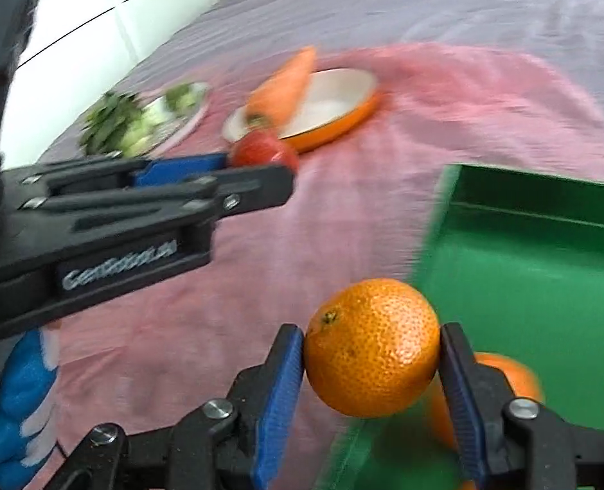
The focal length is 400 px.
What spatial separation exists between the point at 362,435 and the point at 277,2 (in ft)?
3.35

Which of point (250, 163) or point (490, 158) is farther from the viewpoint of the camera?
point (490, 158)

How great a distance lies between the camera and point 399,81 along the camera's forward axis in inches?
15.08

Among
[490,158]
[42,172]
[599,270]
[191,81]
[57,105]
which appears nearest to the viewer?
[42,172]

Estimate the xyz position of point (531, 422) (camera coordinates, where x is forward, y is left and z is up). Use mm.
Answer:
(65, -45, -37)

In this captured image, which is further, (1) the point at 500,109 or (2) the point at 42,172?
(1) the point at 500,109

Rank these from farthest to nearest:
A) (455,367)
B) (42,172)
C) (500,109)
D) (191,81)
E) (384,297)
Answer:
(191,81) > (500,109) > (42,172) > (384,297) > (455,367)

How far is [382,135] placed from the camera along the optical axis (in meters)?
0.32

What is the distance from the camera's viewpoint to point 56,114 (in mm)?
1047

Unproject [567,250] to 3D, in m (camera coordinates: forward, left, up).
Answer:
(0.194, -0.154, -0.005)

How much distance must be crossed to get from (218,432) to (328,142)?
31.1 cm

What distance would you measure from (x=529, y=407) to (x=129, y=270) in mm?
95

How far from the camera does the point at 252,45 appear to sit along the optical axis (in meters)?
0.65

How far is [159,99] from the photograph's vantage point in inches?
23.09

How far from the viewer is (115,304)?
0.30 metres

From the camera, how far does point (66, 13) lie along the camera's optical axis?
97.7 centimetres

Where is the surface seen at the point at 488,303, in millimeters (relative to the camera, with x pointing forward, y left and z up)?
(193, -98, -32)

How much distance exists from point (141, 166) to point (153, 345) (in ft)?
0.44

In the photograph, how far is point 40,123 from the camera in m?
1.00

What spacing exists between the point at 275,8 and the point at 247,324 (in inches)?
34.47

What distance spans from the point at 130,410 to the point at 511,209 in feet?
0.90

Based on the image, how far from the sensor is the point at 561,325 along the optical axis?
16.8cm

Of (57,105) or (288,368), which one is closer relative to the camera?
(288,368)
